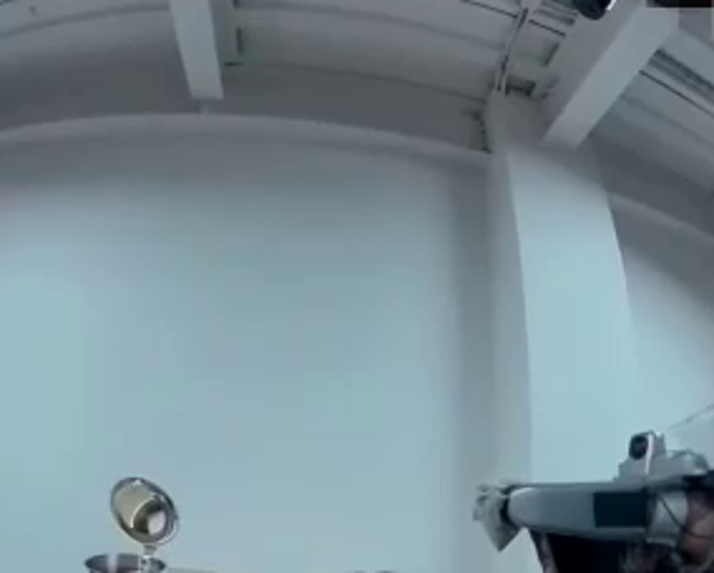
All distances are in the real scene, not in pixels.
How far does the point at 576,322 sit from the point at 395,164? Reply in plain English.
Close to 98 cm.
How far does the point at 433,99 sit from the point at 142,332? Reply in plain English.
Close to 161 cm.
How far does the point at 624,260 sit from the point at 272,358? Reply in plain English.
Close to 169 cm.
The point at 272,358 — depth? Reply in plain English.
Looks like 126 cm.
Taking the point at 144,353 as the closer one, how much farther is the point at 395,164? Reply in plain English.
I'd say 47 cm.
